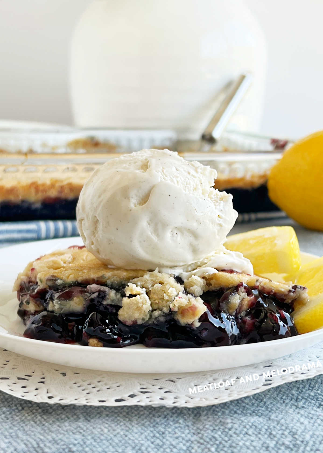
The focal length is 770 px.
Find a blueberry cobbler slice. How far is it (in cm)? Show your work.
Location: (150, 305)
Edge pixels: (18, 295), (306, 300)
Size in the image = √((306 - 18)² + (300 - 295)²) = 288 px
Physical size ≈ 10.7 cm
Depth = focal length · physical size / size in the image = 770 · 10.7 / 288 = 28.6 cm
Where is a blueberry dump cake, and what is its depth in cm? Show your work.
Location: (154, 265)
Edge pixels: (30, 262), (306, 290)
Size in the image = √((306 - 30)² + (290 - 262)²) = 277 px
Physical size ≈ 10.7 cm
Depth = focal length · physical size / size in the image = 770 · 10.7 / 277 = 29.7 cm
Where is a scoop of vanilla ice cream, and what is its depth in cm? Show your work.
Location: (153, 212)
Edge pixels: (76, 212), (235, 212)
Size in the image = 235 - 76 = 159 px
Physical size ≈ 6.2 cm
Depth = focal length · physical size / size in the image = 770 · 6.2 / 159 = 30.0 cm
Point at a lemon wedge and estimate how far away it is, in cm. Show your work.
Location: (268, 249)
Edge pixels: (227, 240), (299, 255)
Size in the image = √((299 - 227)² + (255 - 240)²) = 74 px
Physical size ≈ 3.3 cm
Depth = focal length · physical size / size in the image = 770 · 3.3 / 74 = 34.3 cm
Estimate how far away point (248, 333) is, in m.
0.29
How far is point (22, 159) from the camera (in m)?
0.45
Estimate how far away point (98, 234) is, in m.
0.30
